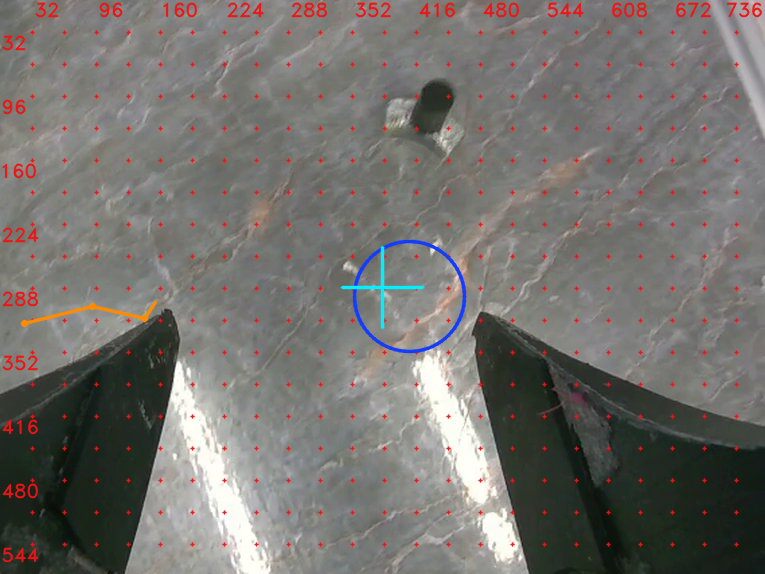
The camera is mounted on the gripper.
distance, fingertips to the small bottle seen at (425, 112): 0.13 m
